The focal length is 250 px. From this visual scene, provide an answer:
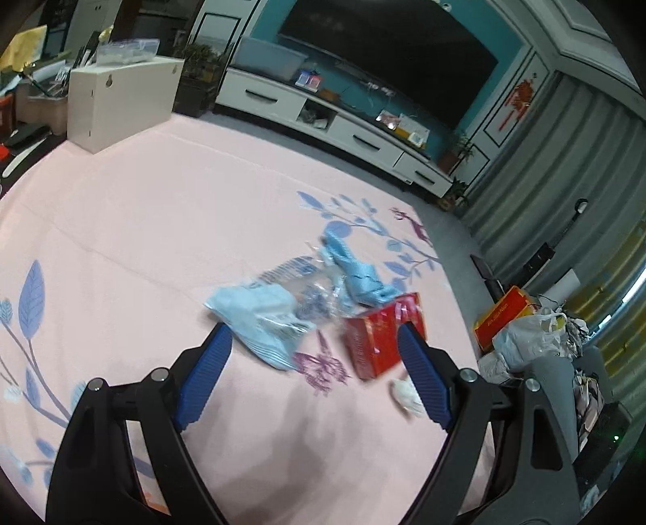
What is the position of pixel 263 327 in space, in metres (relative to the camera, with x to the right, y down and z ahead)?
(-0.034, 0.046, 0.162)

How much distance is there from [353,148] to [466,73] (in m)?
1.297

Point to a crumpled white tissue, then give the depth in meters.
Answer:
(406, 398), 0.180 meters

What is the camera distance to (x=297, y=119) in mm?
1527

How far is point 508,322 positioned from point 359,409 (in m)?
1.188

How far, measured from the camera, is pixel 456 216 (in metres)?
2.375

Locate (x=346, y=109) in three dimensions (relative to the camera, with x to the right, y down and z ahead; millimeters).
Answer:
(235, -1069, 1516)

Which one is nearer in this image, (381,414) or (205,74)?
(381,414)

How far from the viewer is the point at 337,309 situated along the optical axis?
0.711 feet

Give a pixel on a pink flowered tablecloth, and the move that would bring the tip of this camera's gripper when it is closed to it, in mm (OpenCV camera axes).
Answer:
[162,226], offset (-144, -66, 73)

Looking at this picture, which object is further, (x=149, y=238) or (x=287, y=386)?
(x=149, y=238)

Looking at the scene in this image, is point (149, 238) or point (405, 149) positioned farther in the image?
point (405, 149)

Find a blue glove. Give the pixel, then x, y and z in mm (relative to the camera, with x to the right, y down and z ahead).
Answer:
(355, 275), at (42, 15, 244)

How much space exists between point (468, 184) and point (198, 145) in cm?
267.0

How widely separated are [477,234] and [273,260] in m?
2.593

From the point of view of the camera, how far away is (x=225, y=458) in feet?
0.363

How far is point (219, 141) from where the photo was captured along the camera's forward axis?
351mm

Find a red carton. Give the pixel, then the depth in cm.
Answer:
(378, 341), 18.6 cm

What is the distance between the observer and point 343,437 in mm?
152

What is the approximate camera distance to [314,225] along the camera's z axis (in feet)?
1.015

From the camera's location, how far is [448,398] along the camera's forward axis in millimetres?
62

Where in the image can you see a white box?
(121, 101)
